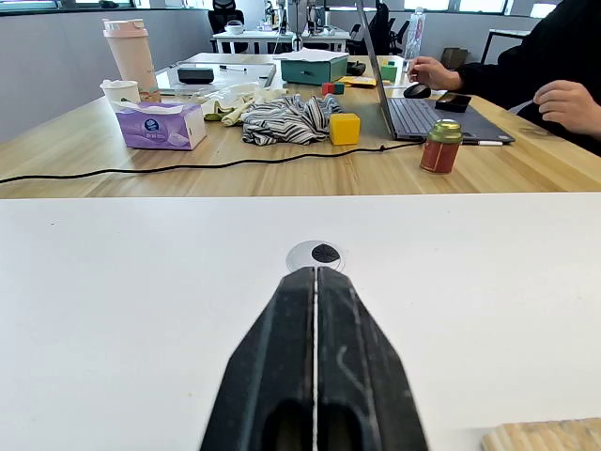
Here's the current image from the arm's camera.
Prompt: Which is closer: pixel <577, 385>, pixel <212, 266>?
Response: pixel <577, 385>

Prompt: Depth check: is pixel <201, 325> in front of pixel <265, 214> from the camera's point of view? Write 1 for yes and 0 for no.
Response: 1

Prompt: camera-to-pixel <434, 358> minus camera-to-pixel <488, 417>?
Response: 1.3 in

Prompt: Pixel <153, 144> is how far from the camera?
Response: 21.1 in

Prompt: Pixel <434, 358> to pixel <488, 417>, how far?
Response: 1.8 in

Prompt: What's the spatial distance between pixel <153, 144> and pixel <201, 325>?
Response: 17.7 in

